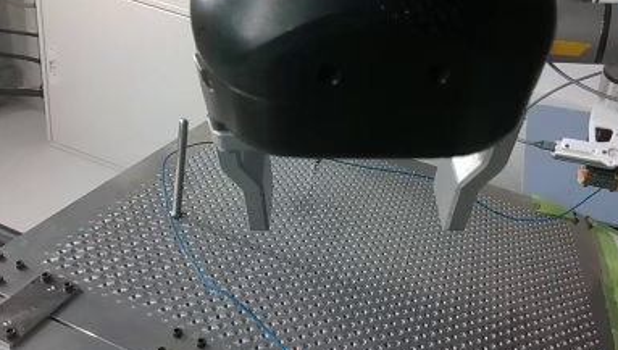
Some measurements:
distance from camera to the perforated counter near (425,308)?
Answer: 66.7 cm.
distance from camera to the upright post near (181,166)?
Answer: 69.6 cm.
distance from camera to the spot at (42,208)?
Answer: 170.3 cm.
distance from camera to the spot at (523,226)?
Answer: 92.3 cm.
